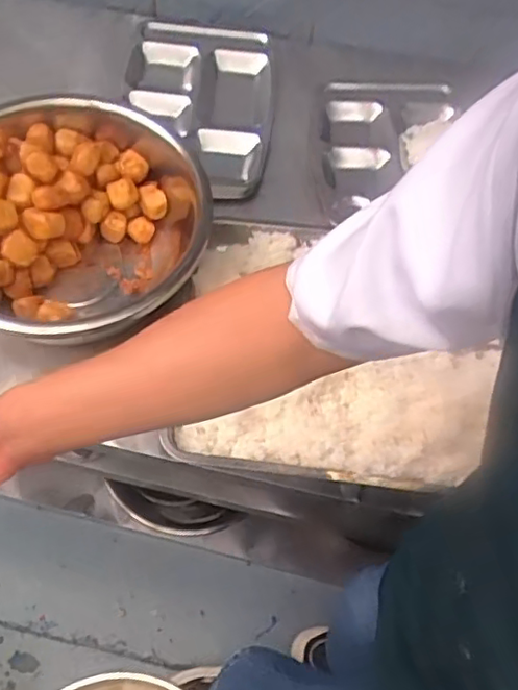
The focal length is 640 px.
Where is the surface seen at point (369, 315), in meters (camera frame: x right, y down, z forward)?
(0.060, -0.015, 0.370)

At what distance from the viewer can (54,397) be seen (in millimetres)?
441

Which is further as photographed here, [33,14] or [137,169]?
[33,14]

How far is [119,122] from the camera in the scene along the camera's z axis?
3.166 feet

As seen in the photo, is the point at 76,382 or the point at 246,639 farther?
the point at 246,639

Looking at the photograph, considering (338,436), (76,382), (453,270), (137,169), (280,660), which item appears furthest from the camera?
(280,660)

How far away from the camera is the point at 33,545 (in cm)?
130.3

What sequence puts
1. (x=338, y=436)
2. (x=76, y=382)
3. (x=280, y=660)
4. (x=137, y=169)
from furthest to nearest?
(x=280, y=660)
(x=137, y=169)
(x=338, y=436)
(x=76, y=382)

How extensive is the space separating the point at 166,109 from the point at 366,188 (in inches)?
13.70

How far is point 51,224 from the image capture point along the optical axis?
869mm

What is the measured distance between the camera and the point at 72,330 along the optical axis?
2.456ft

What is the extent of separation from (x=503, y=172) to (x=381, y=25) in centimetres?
98.0

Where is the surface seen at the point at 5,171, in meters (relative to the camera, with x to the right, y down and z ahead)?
(-0.352, -0.239, 0.882)

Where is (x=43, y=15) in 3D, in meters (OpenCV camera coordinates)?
(-0.399, -0.601, 1.202)

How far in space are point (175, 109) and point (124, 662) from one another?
1047 millimetres

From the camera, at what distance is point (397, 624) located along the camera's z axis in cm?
64.6

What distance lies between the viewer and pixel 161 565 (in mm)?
1332

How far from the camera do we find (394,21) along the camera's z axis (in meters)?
1.141

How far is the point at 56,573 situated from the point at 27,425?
0.991 meters

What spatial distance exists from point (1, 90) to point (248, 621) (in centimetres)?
116.6

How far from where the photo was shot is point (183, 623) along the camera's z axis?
1.288m

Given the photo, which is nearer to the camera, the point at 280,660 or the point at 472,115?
the point at 472,115

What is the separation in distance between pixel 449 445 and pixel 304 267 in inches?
17.43
